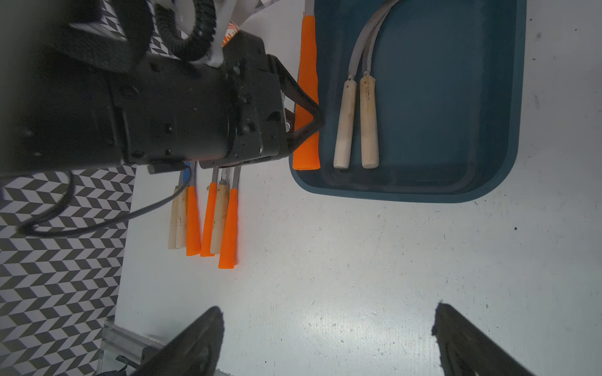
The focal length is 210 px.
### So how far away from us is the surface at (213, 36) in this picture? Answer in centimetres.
12 centimetres

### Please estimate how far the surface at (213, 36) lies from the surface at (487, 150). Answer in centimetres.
28 centimetres

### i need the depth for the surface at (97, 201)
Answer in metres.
0.55 metres

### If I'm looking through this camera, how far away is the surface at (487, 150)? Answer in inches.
9 inches

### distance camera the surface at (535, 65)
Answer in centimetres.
24 centimetres

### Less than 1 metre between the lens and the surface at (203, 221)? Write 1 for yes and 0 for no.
1

